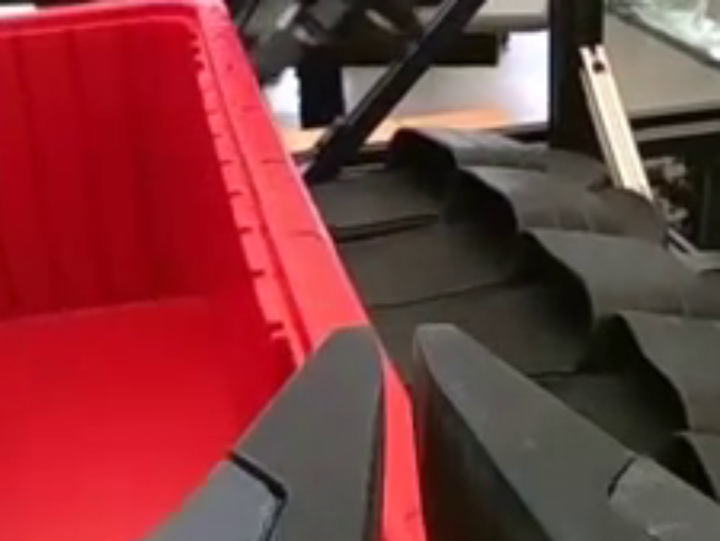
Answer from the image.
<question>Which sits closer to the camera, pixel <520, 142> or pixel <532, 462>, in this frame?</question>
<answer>Pixel <532, 462>.</answer>
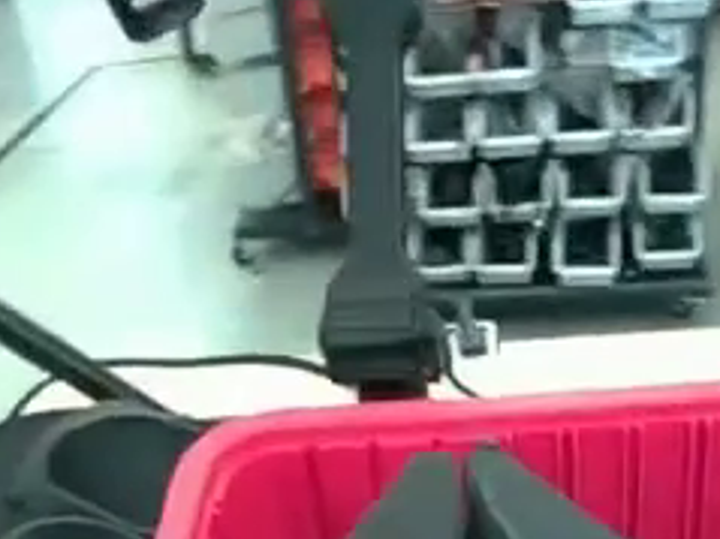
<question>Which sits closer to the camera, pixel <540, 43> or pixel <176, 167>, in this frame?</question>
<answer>Pixel <540, 43>.</answer>
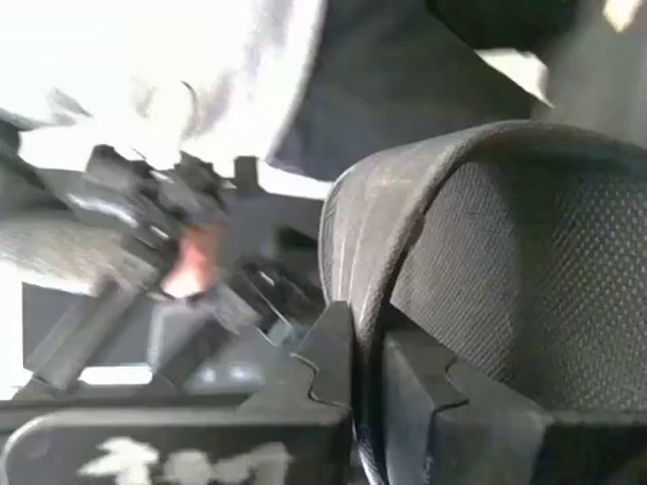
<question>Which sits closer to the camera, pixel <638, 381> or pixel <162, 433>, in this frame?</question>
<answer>Pixel <162, 433>.</answer>
